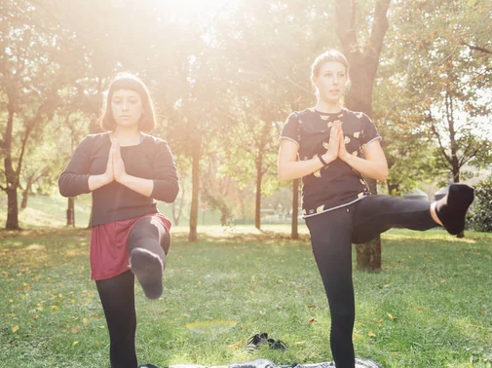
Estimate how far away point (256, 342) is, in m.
5.430
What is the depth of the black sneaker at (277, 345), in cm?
528.7
